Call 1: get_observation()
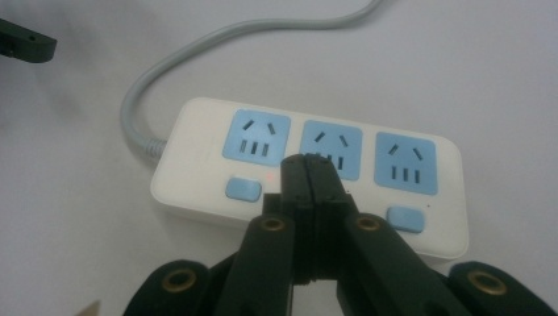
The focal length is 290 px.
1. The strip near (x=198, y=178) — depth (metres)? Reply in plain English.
The strip near (x=198, y=178) is at a depth of 0.152 m.
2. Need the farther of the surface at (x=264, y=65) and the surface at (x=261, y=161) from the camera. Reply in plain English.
Seen from the camera, of the surface at (x=264, y=65) and the surface at (x=261, y=161) the further one is the surface at (x=264, y=65).
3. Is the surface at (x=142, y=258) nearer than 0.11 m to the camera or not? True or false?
false
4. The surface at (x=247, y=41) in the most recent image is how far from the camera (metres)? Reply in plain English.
The distance from the camera to the surface at (x=247, y=41) in the most recent image comes out to 0.236 m.
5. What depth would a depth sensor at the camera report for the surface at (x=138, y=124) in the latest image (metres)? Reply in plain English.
The range from the camera to the surface at (x=138, y=124) in the latest image is 0.200 m.
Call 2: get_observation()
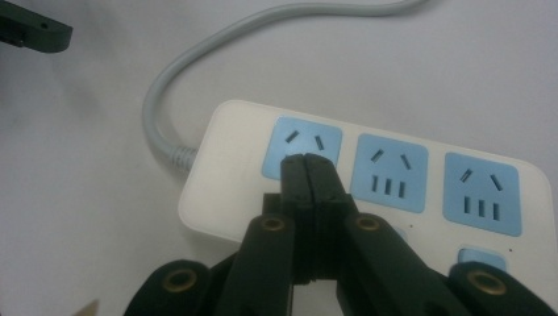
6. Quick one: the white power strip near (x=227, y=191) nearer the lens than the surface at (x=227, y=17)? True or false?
true
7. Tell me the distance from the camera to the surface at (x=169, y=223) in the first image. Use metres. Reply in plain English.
Measured from the camera, the surface at (x=169, y=223) in the first image is 0.170 m away.
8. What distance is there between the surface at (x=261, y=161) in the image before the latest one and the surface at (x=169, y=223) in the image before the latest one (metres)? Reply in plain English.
A string stretched from the surface at (x=261, y=161) in the image before the latest one to the surface at (x=169, y=223) in the image before the latest one would measure 0.068 m.
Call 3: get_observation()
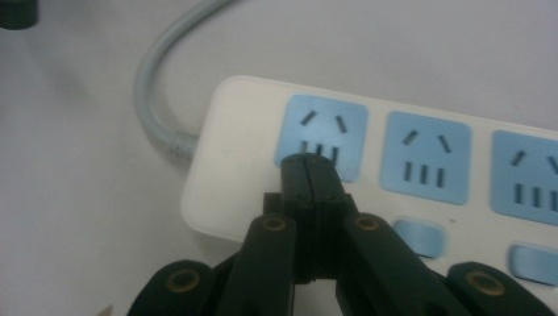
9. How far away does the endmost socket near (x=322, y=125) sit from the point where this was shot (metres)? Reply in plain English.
The depth of the endmost socket near (x=322, y=125) is 0.118 m.
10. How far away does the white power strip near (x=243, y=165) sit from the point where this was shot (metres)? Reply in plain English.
The z-distance from the camera to the white power strip near (x=243, y=165) is 0.115 m.
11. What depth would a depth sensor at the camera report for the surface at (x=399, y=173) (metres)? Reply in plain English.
The surface at (x=399, y=173) sits 0.112 m from the camera.
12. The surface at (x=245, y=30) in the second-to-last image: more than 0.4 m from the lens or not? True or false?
false
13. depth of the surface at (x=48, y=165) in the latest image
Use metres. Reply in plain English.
The z-distance from the camera to the surface at (x=48, y=165) in the latest image is 0.149 m.
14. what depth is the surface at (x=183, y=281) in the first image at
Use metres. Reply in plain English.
The camera is separated from the surface at (x=183, y=281) in the first image by 0.059 m.
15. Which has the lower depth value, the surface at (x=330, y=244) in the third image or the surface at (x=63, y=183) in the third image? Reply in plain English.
In the comparison between the surface at (x=330, y=244) in the third image and the surface at (x=63, y=183) in the third image, the closer to the camera is the surface at (x=330, y=244) in the third image.
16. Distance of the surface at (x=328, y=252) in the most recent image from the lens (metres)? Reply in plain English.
The surface at (x=328, y=252) in the most recent image sits 0.076 m from the camera.
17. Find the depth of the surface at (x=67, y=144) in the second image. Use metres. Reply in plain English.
The distance from the camera to the surface at (x=67, y=144) in the second image comes out to 0.172 m.
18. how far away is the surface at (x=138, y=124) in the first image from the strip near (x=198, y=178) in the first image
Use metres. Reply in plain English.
The surface at (x=138, y=124) in the first image lies at a distance from the strip near (x=198, y=178) in the first image of about 0.081 m.
